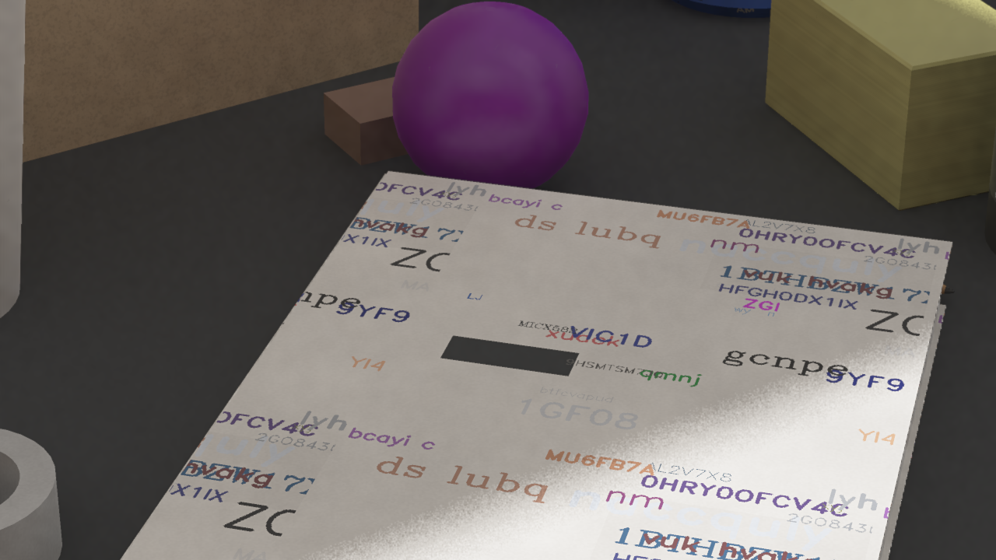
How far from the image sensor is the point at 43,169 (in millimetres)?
752

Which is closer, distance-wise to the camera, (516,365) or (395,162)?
(516,365)

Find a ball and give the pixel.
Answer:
(490, 96)

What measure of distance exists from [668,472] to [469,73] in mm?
169

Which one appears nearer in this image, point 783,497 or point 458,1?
point 783,497

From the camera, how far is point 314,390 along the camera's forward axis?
604mm

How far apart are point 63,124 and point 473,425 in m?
0.224

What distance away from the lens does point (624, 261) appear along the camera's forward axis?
2.168ft

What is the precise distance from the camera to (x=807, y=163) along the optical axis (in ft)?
2.485

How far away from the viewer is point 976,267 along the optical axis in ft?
2.300

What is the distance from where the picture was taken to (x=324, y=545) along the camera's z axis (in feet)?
1.797

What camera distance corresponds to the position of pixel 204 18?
77.2cm

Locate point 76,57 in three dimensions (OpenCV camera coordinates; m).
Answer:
(-0.125, -0.066, 0.751)

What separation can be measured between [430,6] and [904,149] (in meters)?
0.206

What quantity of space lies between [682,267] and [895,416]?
0.086 metres

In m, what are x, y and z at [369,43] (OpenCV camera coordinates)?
(-0.041, -0.076, 0.812)

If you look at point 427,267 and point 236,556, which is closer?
point 236,556

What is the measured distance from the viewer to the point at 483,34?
2.315 feet
